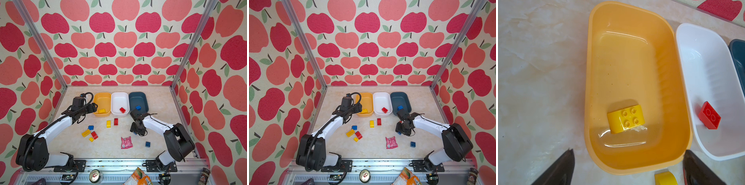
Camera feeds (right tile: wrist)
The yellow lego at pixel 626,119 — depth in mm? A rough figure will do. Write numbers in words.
two hundred twenty-one millimetres
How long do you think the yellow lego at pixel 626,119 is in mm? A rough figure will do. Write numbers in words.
fifty-nine millimetres
